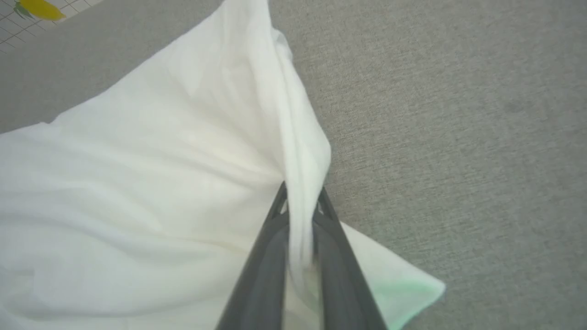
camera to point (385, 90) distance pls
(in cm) about 14.0 cm
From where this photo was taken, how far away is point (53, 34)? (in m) about 0.251 m
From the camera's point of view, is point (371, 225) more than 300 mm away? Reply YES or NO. NO
